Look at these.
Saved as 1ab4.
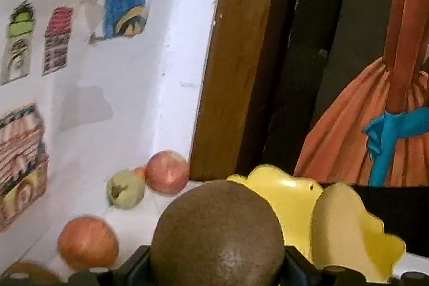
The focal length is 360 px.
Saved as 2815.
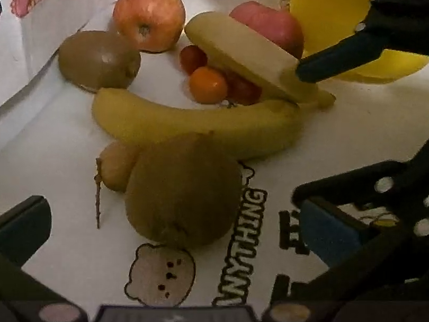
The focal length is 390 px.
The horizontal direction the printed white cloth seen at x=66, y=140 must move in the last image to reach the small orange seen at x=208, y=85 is right.
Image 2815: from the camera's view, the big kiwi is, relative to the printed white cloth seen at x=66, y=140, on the right.
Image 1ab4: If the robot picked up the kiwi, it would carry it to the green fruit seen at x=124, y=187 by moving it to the left in the frame.
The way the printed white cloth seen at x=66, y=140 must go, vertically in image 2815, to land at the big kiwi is down.
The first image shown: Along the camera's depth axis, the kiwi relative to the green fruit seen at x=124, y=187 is closer.
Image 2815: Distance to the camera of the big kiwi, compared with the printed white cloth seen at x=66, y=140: closer.
